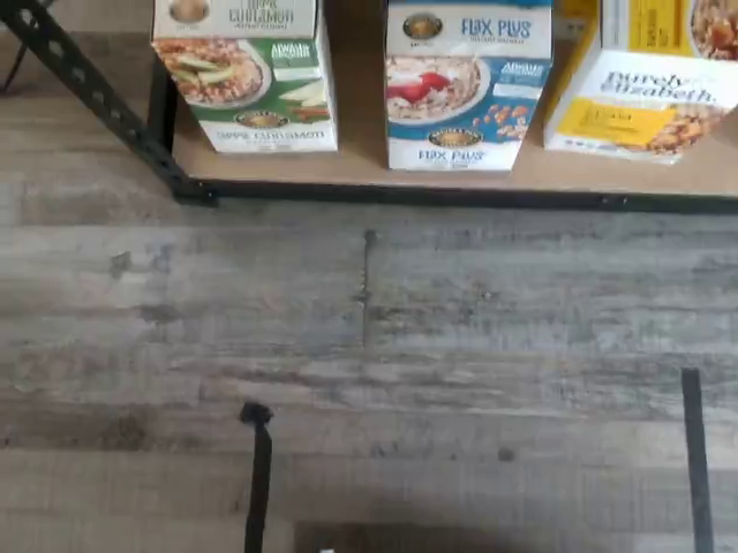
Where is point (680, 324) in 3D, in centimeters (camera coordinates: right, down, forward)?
(32.7, 3.8, 75.6)

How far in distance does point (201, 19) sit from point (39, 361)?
45.0 cm

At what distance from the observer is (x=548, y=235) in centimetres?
77.9

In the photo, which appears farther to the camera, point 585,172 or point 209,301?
point 209,301

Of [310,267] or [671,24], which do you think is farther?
[310,267]

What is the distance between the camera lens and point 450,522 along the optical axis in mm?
727

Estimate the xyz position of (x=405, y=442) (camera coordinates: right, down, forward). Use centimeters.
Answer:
(2.9, 16.5, 74.4)

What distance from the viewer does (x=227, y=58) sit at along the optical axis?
54.3 cm

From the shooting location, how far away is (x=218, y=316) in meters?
0.78

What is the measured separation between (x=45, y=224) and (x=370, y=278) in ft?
1.25

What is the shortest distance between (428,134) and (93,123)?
17.11 inches

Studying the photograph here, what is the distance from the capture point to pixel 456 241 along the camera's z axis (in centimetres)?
78.2

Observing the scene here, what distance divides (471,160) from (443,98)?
11.8 centimetres

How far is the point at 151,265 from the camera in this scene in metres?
0.79

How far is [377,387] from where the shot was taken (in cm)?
75.5

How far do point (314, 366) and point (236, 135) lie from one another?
25.9 cm

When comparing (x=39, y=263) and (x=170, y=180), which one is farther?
(x=39, y=263)

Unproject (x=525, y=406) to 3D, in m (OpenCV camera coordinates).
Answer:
(0.157, 0.125, 0.745)

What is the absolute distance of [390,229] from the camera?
787 mm

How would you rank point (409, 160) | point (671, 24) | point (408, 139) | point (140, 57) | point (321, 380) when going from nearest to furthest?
1. point (671, 24)
2. point (408, 139)
3. point (409, 160)
4. point (321, 380)
5. point (140, 57)

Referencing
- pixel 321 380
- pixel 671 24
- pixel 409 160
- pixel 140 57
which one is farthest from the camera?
pixel 140 57

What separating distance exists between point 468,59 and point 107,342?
0.51 metres

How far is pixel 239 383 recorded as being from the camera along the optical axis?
2.506 feet
